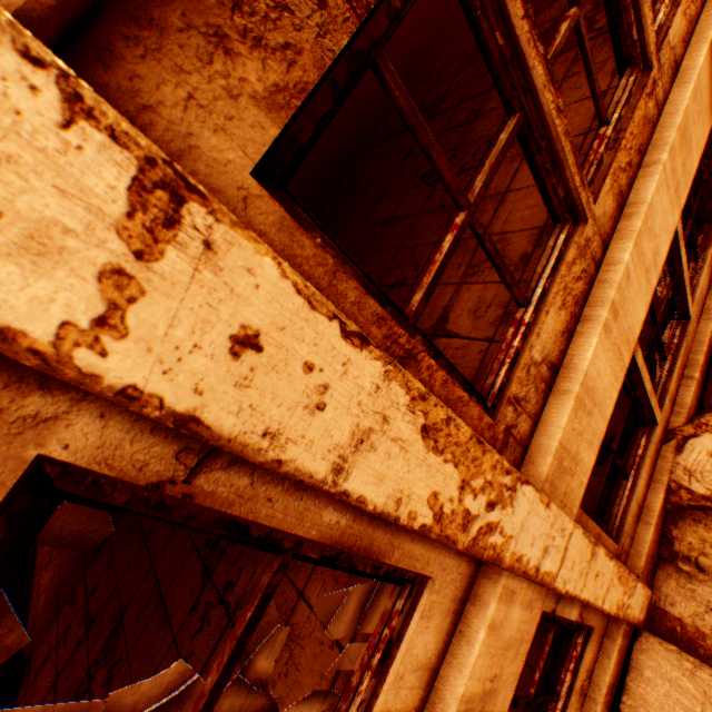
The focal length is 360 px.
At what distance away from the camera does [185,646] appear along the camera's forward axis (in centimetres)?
303

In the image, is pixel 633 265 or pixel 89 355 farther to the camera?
pixel 633 265

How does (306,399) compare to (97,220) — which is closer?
(97,220)

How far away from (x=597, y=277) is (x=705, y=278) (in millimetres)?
3567

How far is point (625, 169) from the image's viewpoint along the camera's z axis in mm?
2379

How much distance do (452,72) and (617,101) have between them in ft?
16.4

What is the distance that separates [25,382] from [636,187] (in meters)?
3.36

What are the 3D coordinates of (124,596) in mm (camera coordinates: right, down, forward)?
(-2657, 2759, 4078)

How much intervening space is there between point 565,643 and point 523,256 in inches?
144

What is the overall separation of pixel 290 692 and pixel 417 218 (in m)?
4.46

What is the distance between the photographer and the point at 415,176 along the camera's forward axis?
4961mm

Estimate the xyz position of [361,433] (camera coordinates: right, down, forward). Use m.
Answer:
(0.01, 0.21, 0.95)

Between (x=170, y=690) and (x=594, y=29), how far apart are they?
7.69 m

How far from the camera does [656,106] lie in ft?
8.49

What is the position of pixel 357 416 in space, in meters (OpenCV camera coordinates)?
(0.00, 0.16, 0.94)

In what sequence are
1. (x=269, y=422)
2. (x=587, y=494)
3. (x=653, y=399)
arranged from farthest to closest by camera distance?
(x=587, y=494)
(x=653, y=399)
(x=269, y=422)

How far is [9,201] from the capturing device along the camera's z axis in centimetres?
49

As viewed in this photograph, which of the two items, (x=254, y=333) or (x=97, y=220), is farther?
(x=254, y=333)

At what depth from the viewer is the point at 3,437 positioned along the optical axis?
0.67m

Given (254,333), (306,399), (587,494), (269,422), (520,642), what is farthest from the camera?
(587,494)

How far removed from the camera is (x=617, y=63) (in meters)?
2.50

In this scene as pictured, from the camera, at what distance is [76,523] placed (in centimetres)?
644

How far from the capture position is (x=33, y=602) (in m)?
5.75
